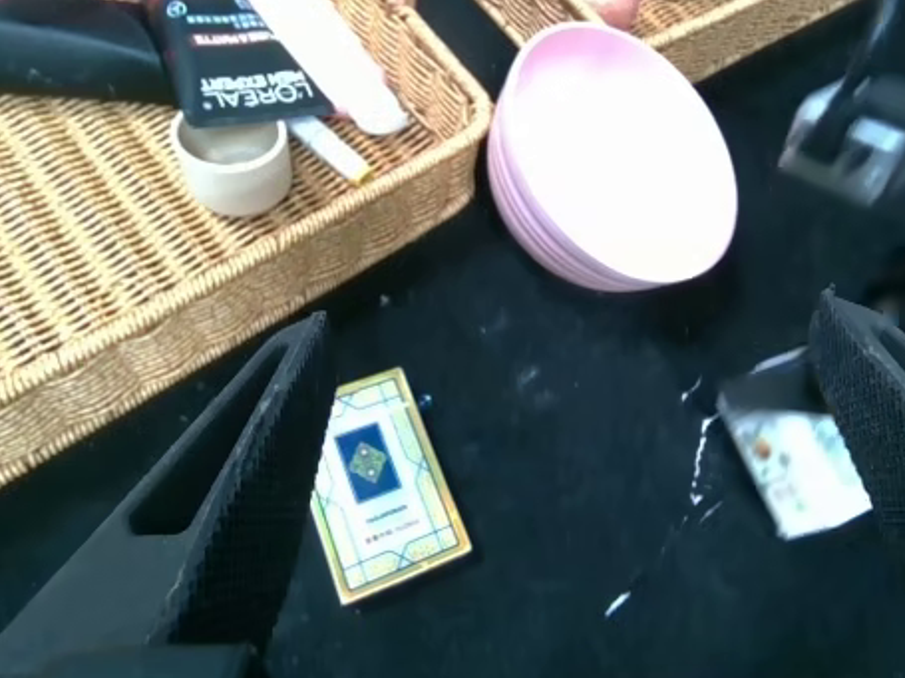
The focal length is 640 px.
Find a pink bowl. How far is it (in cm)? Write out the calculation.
Position in the image: (609, 140)
Endpoints: (518, 60), (716, 259)
Size in pixels = sqrt((716 - 518)^2 + (259 - 60)^2) = 281 px
Actual size: about 14.6 cm
Depth = focal length * actual size / size in pixels = 640 * 14.6 / 281 = 33.3 cm
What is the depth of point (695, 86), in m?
0.476
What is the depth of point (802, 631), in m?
0.325
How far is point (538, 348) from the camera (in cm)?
36.3
